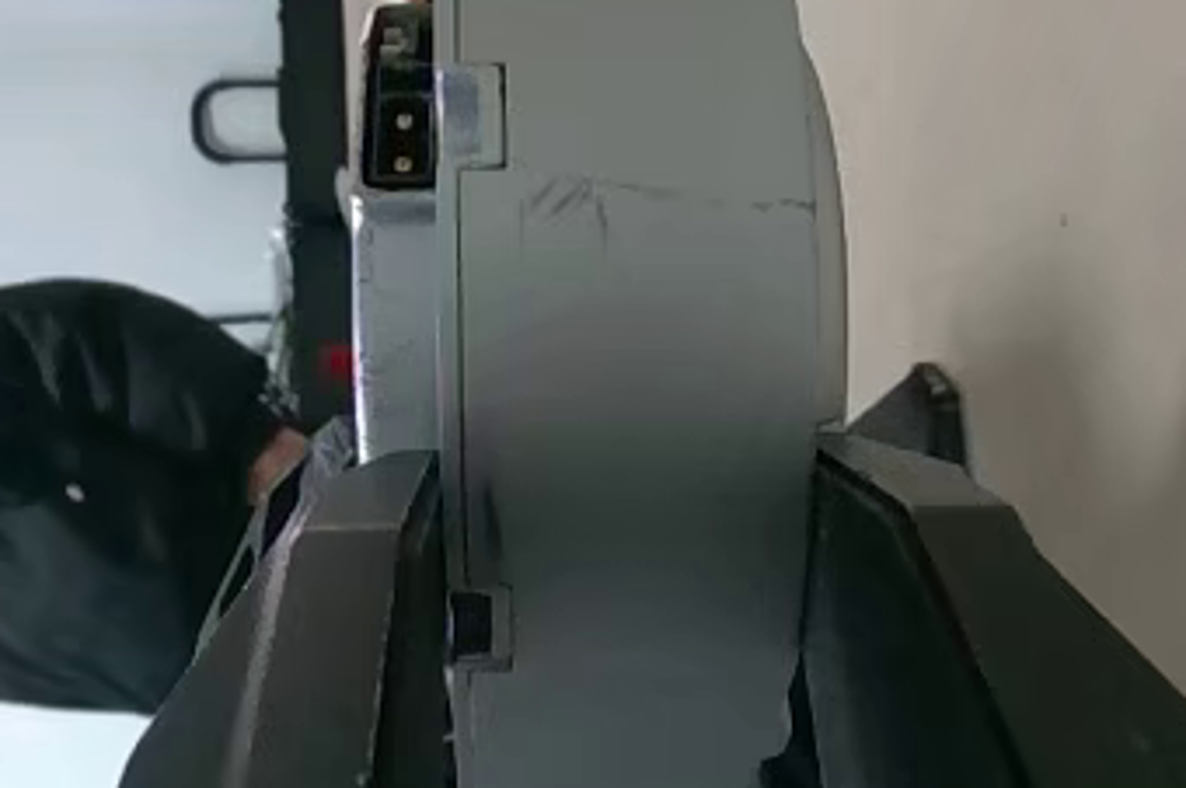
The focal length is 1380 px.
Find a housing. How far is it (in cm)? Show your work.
Location: (626, 308)
Opposite edges: (444, 319), (845, 319)
Span in the image = 845 - 444 = 401 px
Actual span ≈ 2.7 cm
Distance from the camera = focal length * actual span / span in the image = 1380 * 2.7 / 401 = 9.3 cm
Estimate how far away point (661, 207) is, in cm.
9.3
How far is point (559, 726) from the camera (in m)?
0.10
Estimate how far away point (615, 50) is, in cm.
9.8
